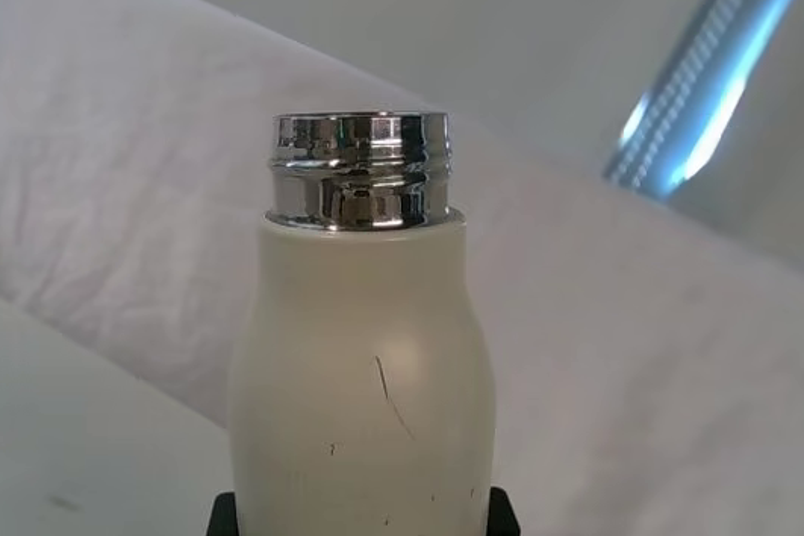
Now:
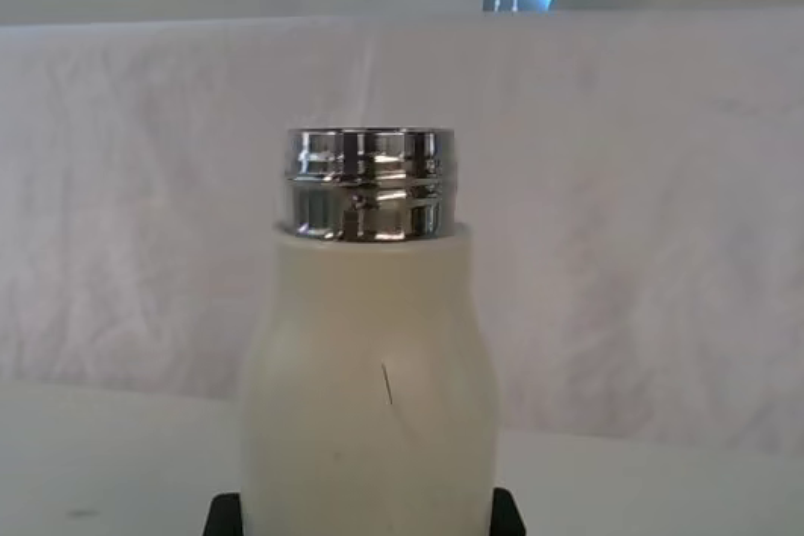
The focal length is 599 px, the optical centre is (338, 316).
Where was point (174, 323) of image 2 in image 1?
[207, 329]
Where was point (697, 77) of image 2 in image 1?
[789, 337]
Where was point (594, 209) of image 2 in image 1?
[644, 408]
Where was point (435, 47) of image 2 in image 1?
[568, 200]
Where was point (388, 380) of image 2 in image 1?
moved
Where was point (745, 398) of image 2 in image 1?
out of view
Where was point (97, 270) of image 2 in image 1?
[158, 248]
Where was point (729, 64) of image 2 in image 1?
out of view
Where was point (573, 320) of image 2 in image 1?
[579, 496]
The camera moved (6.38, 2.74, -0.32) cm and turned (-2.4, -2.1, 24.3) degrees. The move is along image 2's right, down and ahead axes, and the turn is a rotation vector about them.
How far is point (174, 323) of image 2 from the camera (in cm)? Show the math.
In image 1: (207, 329)
Lens distortion: small
With the camera's turn undone = (207, 329) rotated by (2.4, 2.1, -24.3) degrees = (241, 352)
Parallax in x = 241 - 174 = 67 px
Pixels from centre = 241 - 338 = -97 px
Depth = (focal length · move right - pixels from centre · move ahead) / parallax = (599 · 6.38 - (-97) · (-0.32)) / 67 = (3821.62 - 31.04) / 67 = 3790.58 / 67 = 56.6 cm
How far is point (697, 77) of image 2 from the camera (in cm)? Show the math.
In image 1: (789, 337)
Lens distortion: small
With the camera's turn undone = (789, 337) rotated by (2.4, 2.1, -24.3) degrees = (789, 114)
Parallax in x = 789 - 697 = 92 px
Pixels from centre = 789 - 338 = 451 px
Depth = (focal length · move right - pixels from centre · move ahead) / parallax = (599 · 6.38 - 451 · (-0.32)) / 92 = (3821.62 - (-144.32)) / 92 = 3965.94 / 92 = 43.1 cm
